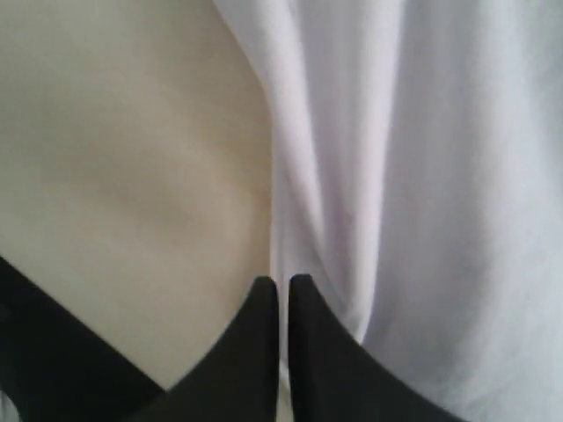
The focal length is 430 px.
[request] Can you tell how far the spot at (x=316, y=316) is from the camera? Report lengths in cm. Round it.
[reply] ~9 cm
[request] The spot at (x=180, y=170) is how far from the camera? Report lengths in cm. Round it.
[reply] ~16 cm
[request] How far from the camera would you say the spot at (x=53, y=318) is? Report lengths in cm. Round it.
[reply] ~19 cm
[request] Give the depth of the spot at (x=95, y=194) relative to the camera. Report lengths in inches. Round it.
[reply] ~7 in
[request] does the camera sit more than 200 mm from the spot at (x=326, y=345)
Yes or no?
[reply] no
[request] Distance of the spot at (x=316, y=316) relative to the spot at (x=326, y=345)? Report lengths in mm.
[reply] ~12 mm
